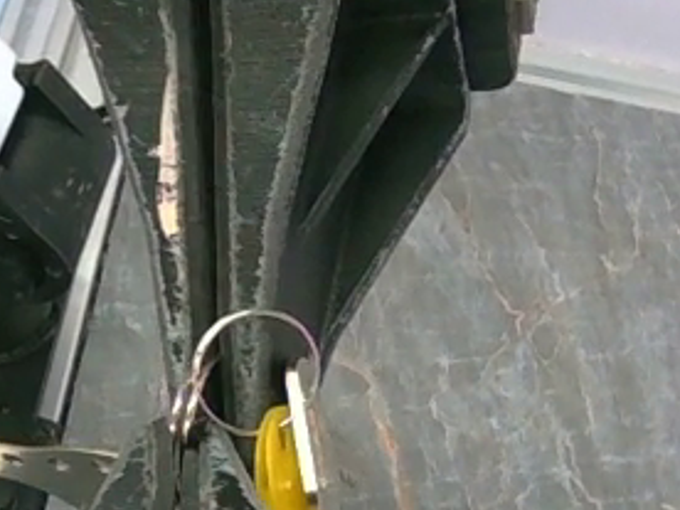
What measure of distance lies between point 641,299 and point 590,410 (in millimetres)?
80

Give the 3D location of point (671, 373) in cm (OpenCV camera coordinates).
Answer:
(17.0, 6.3, 57.9)

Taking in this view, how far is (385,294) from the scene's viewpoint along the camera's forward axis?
1.856 ft

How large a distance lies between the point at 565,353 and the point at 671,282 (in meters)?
0.08

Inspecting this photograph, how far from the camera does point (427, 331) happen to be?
55.9 cm

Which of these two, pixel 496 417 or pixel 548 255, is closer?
pixel 496 417

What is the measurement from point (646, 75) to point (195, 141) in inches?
24.21

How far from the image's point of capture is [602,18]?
737 millimetres

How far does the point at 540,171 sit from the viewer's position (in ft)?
2.08

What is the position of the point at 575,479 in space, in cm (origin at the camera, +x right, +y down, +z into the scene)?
(11.3, 11.0, 53.3)

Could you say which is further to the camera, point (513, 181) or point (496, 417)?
point (513, 181)

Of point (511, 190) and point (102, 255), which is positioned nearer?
point (102, 255)

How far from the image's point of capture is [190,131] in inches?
5.71

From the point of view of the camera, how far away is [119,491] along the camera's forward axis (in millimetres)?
111

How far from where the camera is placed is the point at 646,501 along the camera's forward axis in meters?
0.54

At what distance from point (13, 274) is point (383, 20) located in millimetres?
264

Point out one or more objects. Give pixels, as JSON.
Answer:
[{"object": "thin silvery wire-loop keyring", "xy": [255, 316]}]

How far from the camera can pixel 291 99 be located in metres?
0.14
